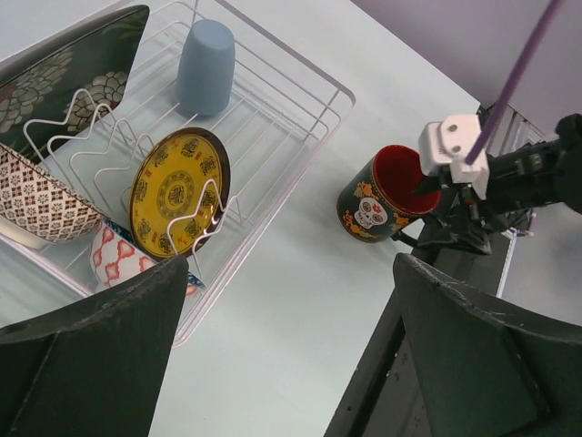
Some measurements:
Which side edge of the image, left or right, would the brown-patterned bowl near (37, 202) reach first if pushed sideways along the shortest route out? left
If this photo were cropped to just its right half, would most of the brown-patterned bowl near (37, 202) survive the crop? no
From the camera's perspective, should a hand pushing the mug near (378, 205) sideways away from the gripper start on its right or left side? left
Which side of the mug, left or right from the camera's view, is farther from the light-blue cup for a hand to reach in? right
